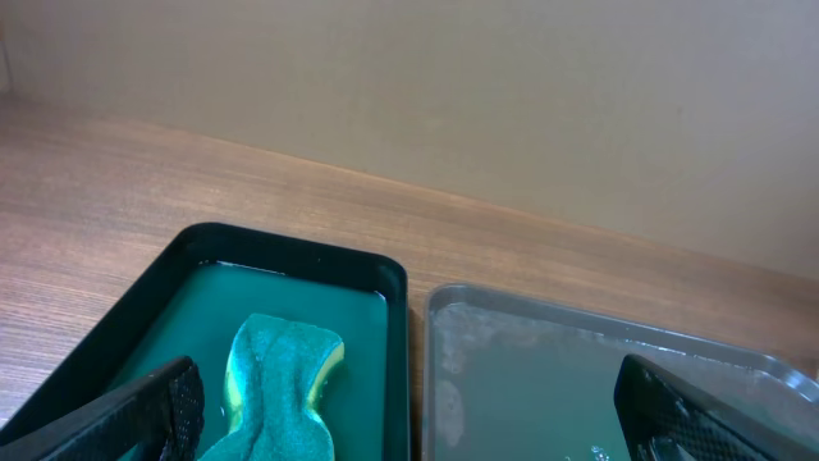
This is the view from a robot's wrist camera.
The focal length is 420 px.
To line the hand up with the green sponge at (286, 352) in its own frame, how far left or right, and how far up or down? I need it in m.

0.078 m to the left, then 0.113 m down

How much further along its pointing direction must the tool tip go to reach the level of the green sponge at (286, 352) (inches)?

5.2 in

